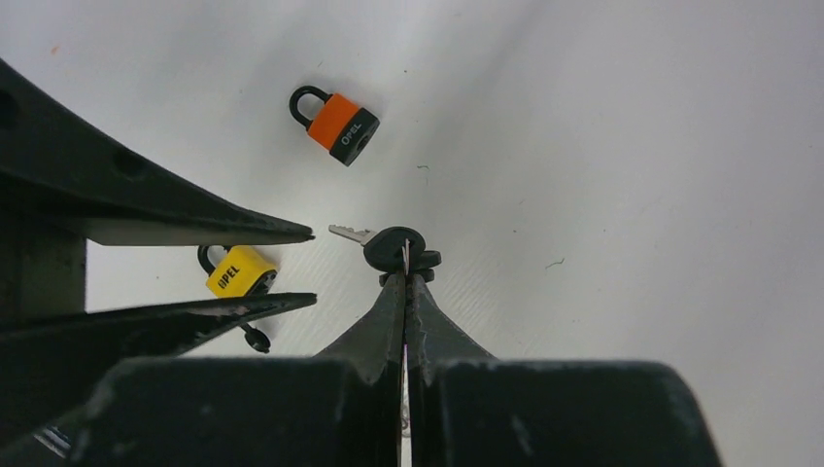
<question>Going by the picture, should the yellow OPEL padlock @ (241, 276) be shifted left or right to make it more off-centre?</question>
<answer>left</answer>
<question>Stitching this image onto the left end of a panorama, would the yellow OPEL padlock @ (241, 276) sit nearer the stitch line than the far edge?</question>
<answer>no</answer>
